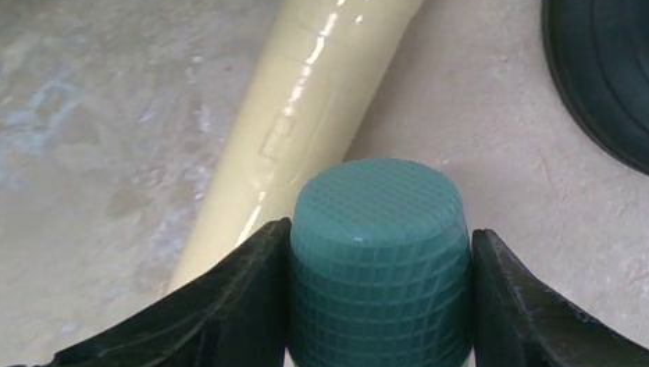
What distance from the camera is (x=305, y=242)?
5.01 inches

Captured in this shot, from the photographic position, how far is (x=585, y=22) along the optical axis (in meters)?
0.161

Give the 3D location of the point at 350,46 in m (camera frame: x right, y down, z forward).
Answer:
(0.007, -0.036, 0.158)

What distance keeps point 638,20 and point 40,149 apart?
0.198m

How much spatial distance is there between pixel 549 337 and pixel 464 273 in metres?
0.050

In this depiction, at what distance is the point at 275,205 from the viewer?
175 millimetres

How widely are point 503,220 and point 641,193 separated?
0.150ft

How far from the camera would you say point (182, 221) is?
0.216 meters

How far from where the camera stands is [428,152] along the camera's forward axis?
19.4cm

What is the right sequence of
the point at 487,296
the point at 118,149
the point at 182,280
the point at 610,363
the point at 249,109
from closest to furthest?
the point at 610,363
the point at 487,296
the point at 249,109
the point at 182,280
the point at 118,149

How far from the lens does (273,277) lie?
0.120 meters

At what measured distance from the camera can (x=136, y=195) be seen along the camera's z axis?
217 millimetres

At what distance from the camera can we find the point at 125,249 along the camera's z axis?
223 mm

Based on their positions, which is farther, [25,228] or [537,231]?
[25,228]

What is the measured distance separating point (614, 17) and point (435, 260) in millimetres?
94

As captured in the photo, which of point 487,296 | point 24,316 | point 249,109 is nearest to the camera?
point 487,296

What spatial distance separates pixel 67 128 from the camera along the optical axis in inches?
8.52

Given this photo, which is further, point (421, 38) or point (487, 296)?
point (421, 38)

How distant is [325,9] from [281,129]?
35 millimetres

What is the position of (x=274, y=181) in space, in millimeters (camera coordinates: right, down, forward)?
(-13, -1, 172)

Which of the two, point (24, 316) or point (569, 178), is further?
point (24, 316)

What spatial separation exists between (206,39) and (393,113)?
6.6 centimetres

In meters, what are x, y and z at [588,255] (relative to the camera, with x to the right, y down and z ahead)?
(0.088, 0.024, 0.192)
